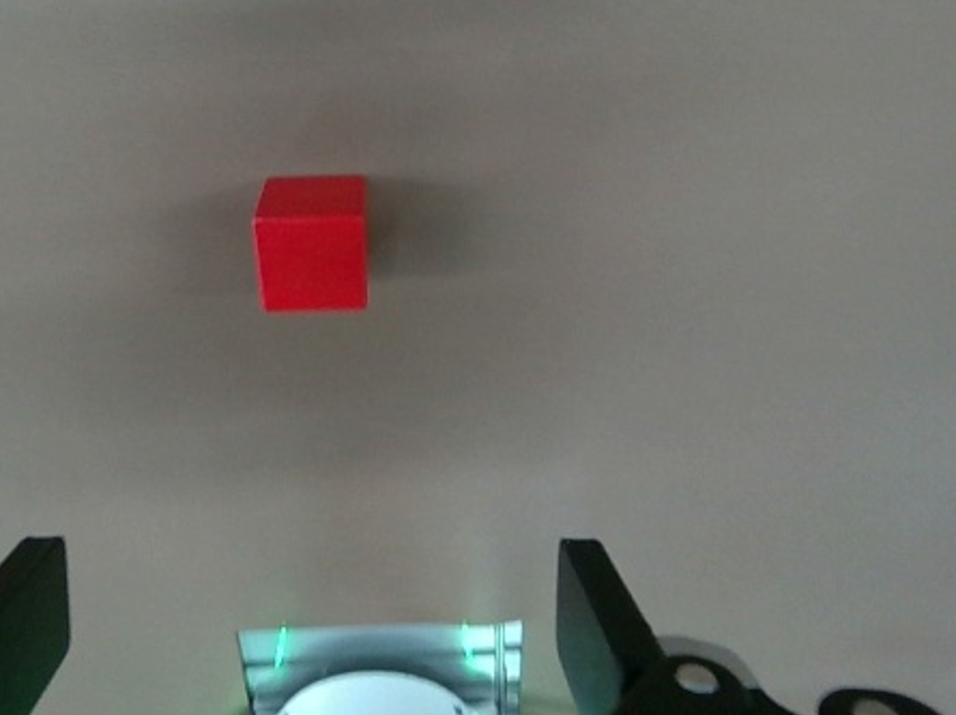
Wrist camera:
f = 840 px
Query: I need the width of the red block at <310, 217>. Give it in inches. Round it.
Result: 2 inches.
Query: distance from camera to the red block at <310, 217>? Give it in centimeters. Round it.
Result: 37 centimeters.
